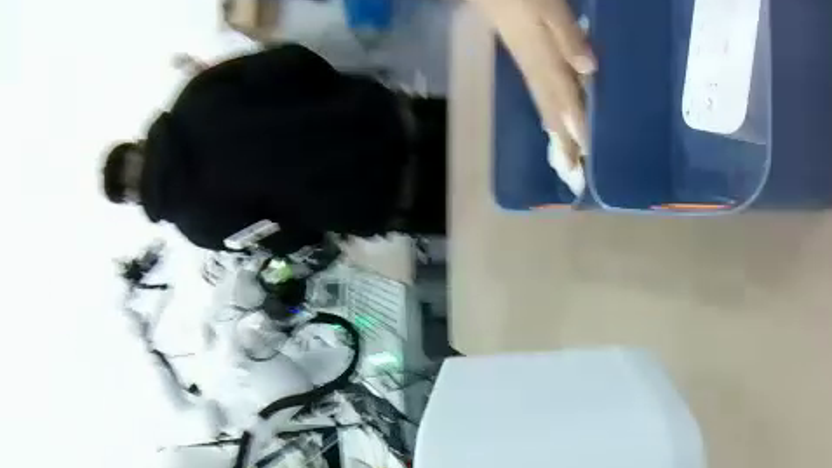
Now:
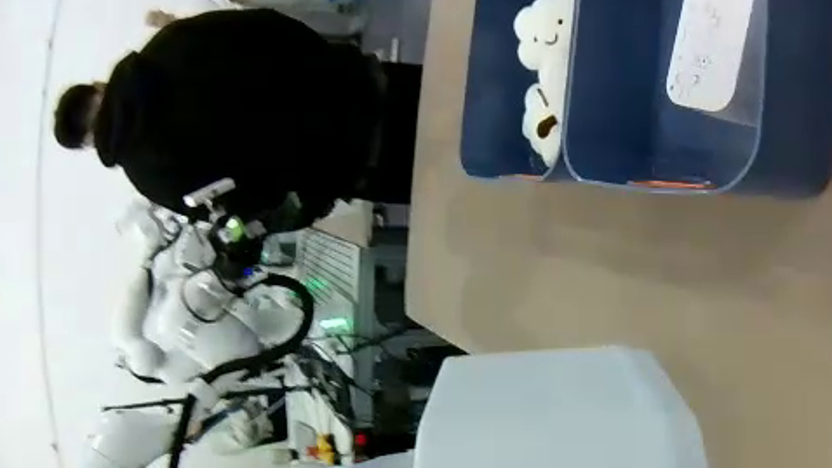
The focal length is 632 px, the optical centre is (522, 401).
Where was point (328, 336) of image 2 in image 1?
[378, 374]
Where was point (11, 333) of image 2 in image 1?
[59, 380]
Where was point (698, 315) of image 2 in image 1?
[729, 331]
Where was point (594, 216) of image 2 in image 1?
[624, 241]
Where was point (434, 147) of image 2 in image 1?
[467, 182]
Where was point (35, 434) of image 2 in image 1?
out of view
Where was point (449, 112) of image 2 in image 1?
[480, 147]
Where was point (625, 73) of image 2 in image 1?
[643, 102]
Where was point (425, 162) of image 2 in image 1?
[460, 198]
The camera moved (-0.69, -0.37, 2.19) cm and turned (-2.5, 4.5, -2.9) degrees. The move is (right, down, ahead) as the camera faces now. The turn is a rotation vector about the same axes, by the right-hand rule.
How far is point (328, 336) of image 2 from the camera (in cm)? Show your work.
Match in image 1: (378, 374)
Lens distortion: small
Corrected for the turn = (378, 374) rotated by (2.5, -4.5, 2.9) degrees = (327, 337)
Shift in x = 327 - 328 = -1 px, too small to triangulate
Depth ~ 197.0 cm
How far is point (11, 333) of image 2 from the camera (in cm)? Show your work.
Match in image 1: (59, 380)
Lens distortion: too large to triangulate
Depth ~ 349.0 cm
